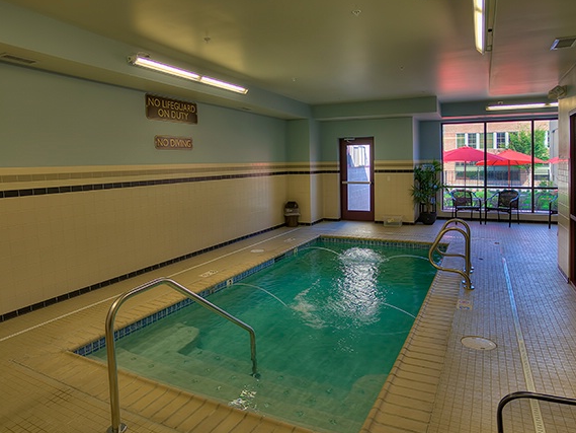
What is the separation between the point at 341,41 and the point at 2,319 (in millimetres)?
4594

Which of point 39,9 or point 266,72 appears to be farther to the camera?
point 266,72

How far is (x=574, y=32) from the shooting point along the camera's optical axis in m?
4.20

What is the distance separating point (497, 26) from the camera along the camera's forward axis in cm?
413

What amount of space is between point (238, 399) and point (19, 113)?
3598 millimetres

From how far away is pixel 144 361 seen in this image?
385cm

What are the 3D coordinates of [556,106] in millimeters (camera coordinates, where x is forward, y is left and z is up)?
(9630, -5737, 2336)

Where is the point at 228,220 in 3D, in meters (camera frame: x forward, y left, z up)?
(8.26, 1.09, -0.08)

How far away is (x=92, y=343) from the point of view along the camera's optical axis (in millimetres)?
3954

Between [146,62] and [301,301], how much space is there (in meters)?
3.23

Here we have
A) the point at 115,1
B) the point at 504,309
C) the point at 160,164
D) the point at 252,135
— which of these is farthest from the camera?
the point at 252,135

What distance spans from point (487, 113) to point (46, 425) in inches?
405

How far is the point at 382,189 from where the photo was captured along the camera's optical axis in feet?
34.8

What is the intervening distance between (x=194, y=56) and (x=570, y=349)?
5.03m

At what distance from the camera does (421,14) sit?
4221 mm

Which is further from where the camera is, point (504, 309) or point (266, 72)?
point (266, 72)

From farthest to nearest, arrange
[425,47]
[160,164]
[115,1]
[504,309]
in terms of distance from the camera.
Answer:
[160,164], [425,47], [504,309], [115,1]

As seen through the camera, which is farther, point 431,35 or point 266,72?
point 266,72

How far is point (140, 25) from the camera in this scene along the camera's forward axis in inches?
174

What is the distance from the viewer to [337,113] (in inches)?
397

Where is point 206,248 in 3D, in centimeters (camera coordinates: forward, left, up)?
(763, 138, -55)

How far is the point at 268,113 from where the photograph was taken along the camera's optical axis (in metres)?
8.96

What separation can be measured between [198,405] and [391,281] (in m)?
3.96
